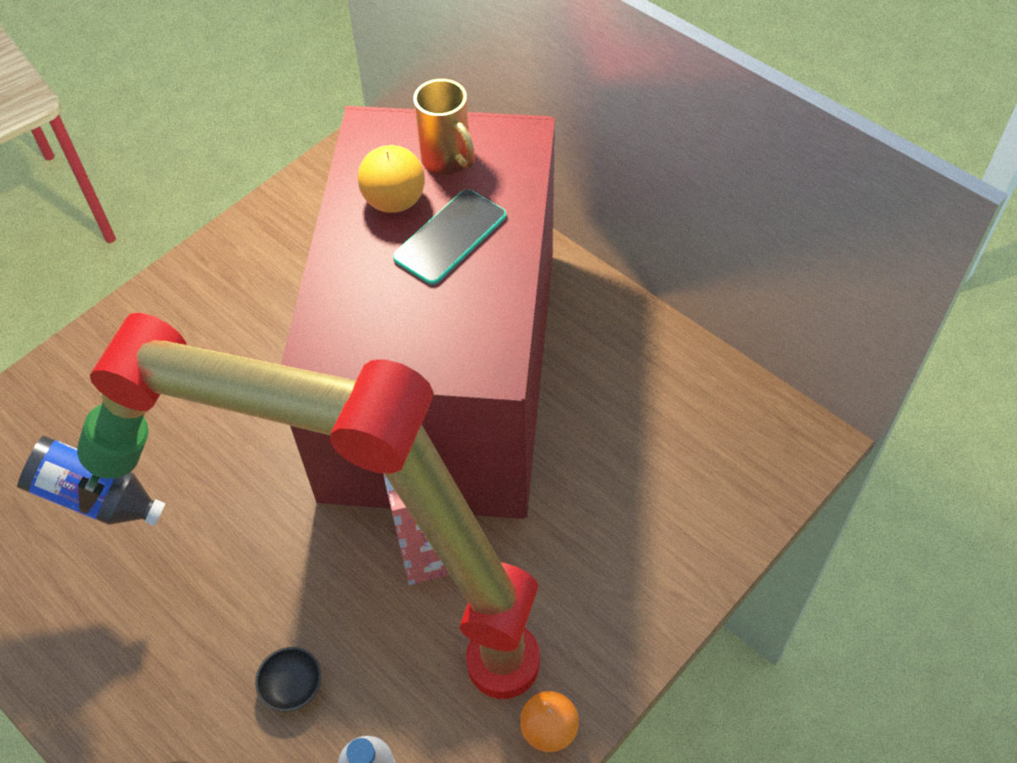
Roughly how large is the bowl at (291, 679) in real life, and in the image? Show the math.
True size ~ 8.0 cm
Edge pixels: (255, 679), (320, 679)
Size in pixels = 320 - 255 = 65 px
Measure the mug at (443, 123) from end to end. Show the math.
True size ~ 12.0 cm
Edge pixels: (438, 79), (450, 174)
Size in pixels = sqrt((450 - 438)**2 + (174 - 79)**2) = 96 px
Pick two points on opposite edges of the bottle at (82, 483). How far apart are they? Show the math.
True size ~ 16.4 cm
Edge pixels: (27, 460), (159, 515)
Size in pixels = sqrt((159 - 27)**2 + (515 - 460)**2) = 143 px
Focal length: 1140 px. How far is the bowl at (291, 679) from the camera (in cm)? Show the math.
Distance from the camera = focal length * true size / size in pixels = 1140 * 8.0 / 65 = 140.3 cm
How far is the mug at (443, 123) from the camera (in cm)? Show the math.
Distance from the camera = focal length * true size / size in pixels = 1140 * 12.0 / 96 = 142.5 cm
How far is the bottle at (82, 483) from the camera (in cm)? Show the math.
Distance from the camera = focal length * true size / size in pixels = 1140 * 16.4 / 143 = 130.7 cm
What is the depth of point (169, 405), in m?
1.656
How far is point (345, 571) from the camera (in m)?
1.504
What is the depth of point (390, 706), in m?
1.403
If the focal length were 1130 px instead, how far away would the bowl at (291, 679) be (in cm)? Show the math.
Distance from the camera = focal length * true size / size in pixels = 1130 * 8.0 / 65 = 139.1 cm
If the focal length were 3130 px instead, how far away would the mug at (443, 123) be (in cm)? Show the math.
Distance from the camera = focal length * true size / size in pixels = 3130 * 12.0 / 96 = 391.2 cm
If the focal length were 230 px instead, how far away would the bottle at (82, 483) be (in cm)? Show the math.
Distance from the camera = focal length * true size / size in pixels = 230 * 16.4 / 143 = 26.4 cm
